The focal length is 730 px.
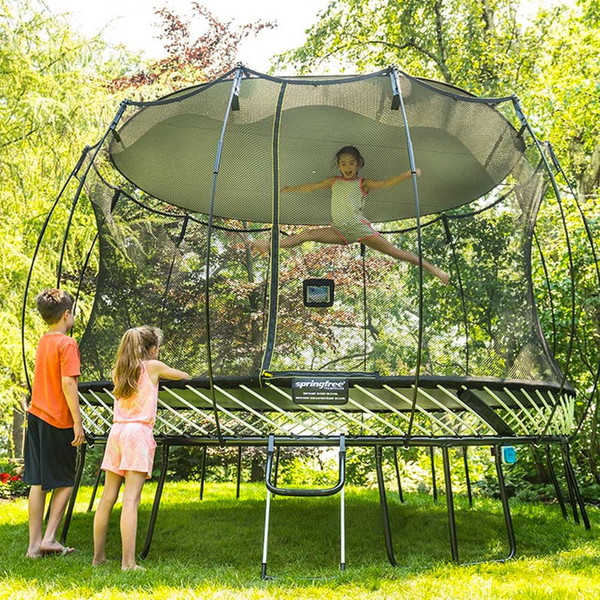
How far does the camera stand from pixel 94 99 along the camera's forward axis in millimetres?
6285

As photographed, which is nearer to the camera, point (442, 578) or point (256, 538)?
point (442, 578)

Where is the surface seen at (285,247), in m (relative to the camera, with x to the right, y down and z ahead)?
(-0.08, -0.30, 4.09)

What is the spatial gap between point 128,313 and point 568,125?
520cm

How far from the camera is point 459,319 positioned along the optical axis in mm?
3998

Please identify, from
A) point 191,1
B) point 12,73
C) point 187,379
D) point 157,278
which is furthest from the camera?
point 191,1

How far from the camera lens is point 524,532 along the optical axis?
13.1 feet

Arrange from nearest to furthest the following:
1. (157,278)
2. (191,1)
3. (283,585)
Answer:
(283,585), (157,278), (191,1)

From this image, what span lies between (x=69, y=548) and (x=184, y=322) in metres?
1.30

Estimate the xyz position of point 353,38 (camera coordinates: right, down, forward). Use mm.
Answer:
(792, -3858, 10781)

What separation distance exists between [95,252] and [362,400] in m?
4.16

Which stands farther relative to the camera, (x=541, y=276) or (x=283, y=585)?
(x=541, y=276)

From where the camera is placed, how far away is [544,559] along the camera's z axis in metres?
3.27

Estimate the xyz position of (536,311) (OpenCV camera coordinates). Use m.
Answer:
(1.37, 0.07, 4.24)

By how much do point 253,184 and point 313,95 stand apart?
930 millimetres

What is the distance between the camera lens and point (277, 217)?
12.6ft

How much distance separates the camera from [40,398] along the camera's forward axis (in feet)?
10.9

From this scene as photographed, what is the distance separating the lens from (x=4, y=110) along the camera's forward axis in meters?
6.09

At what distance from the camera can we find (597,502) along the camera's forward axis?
5.71 meters

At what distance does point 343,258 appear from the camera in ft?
13.4

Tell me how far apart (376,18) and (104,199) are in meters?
7.45

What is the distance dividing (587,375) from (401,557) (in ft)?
10.7

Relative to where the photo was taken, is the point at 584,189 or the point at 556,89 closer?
the point at 556,89
